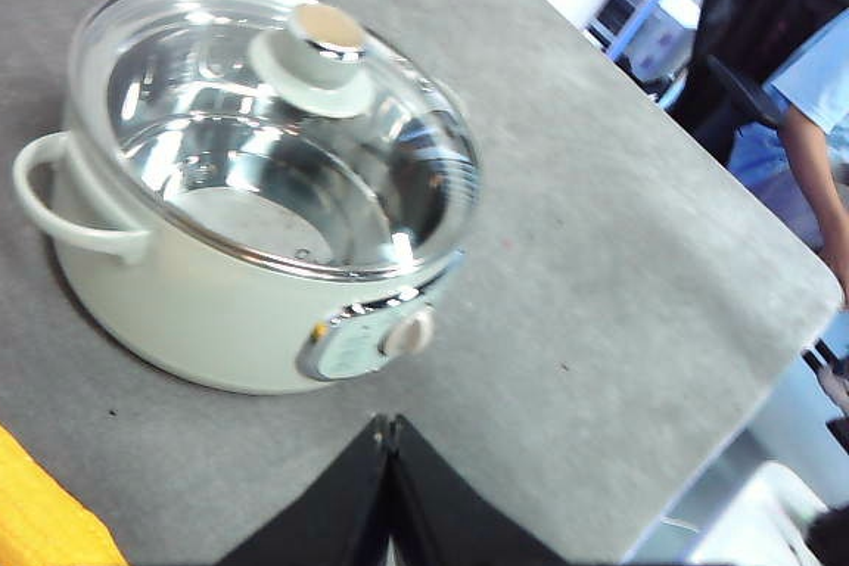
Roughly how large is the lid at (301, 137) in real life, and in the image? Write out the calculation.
Physical span ~ 23.3 cm
Edges: (73, 47), (473, 206)
Span in the image = sqrt((473 - 73)**2 + (206 - 47)**2) = 430 px
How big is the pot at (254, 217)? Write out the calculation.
Physical span ~ 21.3 cm
Edges: (66, 101), (445, 282)
Span in the image = sqrt((445 - 66)**2 + (282 - 101)**2) = 420 px
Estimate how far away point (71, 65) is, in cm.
33.5
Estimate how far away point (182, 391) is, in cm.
40.7
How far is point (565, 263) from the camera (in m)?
0.640
